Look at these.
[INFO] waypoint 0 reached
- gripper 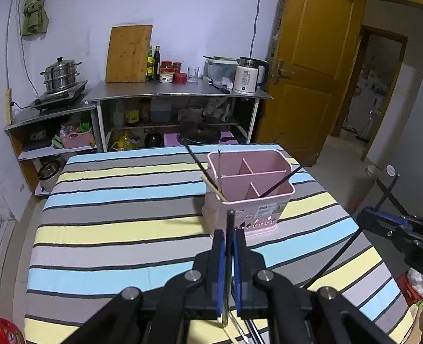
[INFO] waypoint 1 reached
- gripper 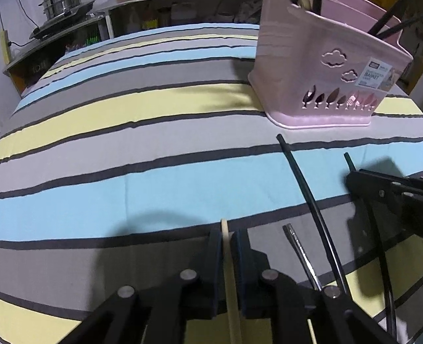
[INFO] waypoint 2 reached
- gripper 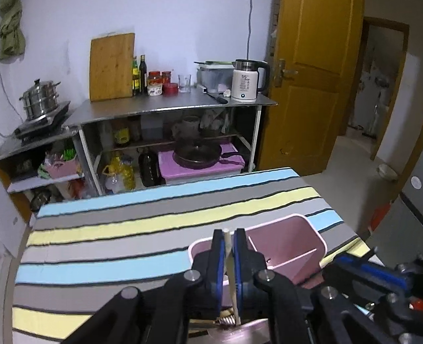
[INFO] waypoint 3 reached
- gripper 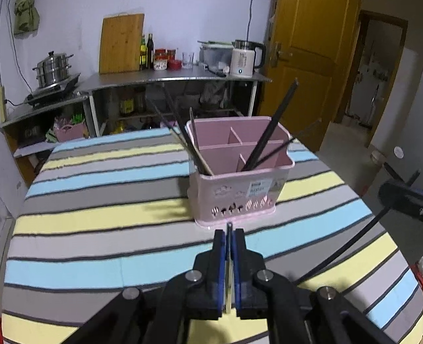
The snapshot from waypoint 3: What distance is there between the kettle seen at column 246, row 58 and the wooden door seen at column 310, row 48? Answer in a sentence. Measured in 3D, the distance from the kettle seen at column 246, row 58 to the wooden door seen at column 310, row 48 is 591 mm.
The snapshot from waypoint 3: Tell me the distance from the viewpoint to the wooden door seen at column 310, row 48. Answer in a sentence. The depth at the wooden door seen at column 310, row 48 is 1172 mm.
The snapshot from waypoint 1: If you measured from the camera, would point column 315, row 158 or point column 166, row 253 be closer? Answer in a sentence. Comparing how far point column 315, row 158 and point column 166, row 253 are from the camera, the nearer is point column 166, row 253.
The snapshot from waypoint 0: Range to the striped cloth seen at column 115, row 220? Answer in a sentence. From the lens, the striped cloth seen at column 115, row 220 is about 370 mm away.
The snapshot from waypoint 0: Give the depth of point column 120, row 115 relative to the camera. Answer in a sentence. The range from the camera to point column 120, row 115 is 1359 mm.
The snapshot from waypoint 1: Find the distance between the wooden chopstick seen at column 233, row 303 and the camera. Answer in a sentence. The depth at the wooden chopstick seen at column 233, row 303 is 97 mm.
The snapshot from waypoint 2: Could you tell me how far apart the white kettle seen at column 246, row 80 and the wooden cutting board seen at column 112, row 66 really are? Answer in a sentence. Going straight from the white kettle seen at column 246, row 80 to the wooden cutting board seen at column 112, row 66 covers 849 mm.
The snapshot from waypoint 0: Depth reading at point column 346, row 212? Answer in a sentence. From where the picture was taken, point column 346, row 212 is about 437 mm away.
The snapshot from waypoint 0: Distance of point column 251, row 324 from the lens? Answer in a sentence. The distance between the lens and point column 251, row 324 is 237 mm.
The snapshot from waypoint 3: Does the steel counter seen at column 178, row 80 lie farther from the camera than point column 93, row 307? Yes
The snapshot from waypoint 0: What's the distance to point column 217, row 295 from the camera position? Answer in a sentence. Relative to the camera, point column 217, row 295 sits at a depth of 70 mm.
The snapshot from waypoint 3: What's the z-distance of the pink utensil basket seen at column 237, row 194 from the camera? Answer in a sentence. From the lens, the pink utensil basket seen at column 237, row 194 is about 284 mm away.
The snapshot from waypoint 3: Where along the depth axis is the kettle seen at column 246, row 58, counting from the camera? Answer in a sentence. The kettle seen at column 246, row 58 sits 1051 mm from the camera.
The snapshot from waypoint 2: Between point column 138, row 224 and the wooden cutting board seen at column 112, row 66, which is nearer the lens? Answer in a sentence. In the depth comparison of the wooden cutting board seen at column 112, row 66 and point column 138, row 224, the closer one is point column 138, row 224.
